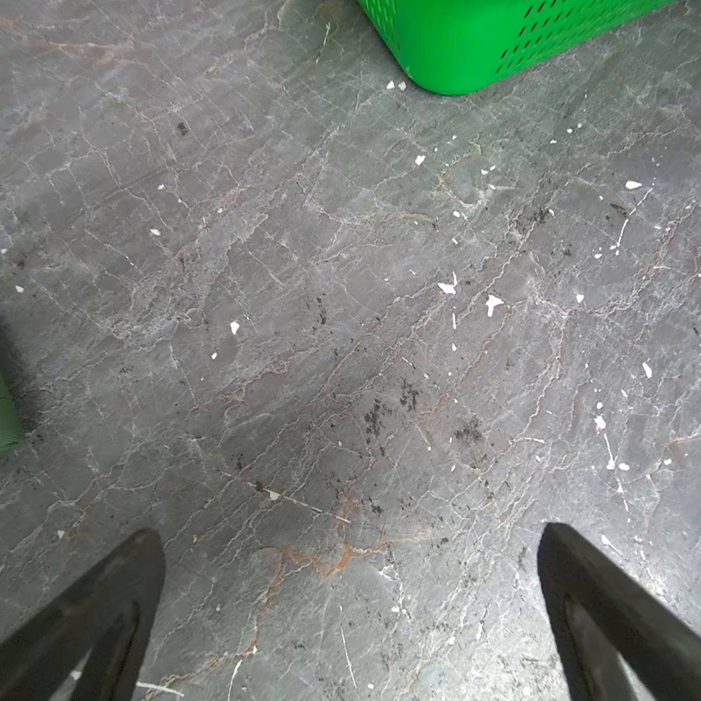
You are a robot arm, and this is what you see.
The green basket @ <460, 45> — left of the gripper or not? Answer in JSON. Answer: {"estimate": false}
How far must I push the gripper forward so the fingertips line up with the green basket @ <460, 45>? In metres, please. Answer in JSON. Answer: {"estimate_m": 0.172}
